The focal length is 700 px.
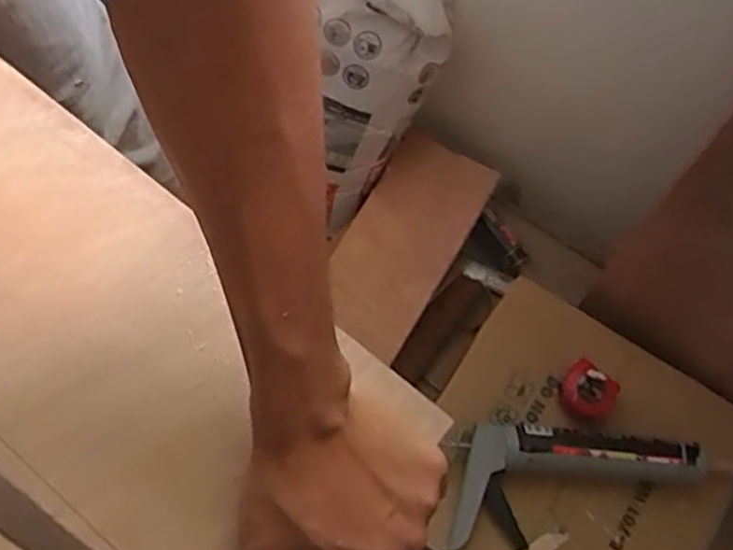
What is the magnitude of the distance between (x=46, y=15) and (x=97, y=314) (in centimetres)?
32.1

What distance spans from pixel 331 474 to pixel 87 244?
0.667 ft

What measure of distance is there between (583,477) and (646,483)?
0.246 ft

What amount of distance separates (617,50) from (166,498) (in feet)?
2.041

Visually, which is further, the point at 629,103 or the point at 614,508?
the point at 614,508

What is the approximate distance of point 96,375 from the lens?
1.264 ft

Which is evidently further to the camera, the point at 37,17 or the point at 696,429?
the point at 696,429

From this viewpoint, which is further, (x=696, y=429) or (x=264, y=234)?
(x=696, y=429)

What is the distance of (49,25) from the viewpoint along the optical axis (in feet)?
1.929

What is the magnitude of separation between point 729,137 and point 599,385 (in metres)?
0.339

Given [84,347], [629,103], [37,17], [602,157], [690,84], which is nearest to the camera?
[84,347]

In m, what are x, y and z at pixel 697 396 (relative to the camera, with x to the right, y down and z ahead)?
(0.411, 0.151, 0.878)

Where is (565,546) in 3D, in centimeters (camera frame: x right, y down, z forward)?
(23.6, 32.3, 83.8)

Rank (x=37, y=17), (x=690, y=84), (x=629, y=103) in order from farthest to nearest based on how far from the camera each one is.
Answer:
(x=629, y=103) → (x=690, y=84) → (x=37, y=17)

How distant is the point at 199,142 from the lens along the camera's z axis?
0.865ft

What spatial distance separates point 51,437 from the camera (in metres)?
0.367

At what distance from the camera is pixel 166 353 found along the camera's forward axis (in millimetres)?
390

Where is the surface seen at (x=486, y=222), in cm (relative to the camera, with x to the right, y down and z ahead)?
(20.0, -8.7, 116.2)

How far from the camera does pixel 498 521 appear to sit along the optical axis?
0.835 meters

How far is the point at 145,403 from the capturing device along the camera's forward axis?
1.246ft

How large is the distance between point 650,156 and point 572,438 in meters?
0.340

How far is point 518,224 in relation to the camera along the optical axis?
120.3cm

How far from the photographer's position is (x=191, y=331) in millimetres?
394
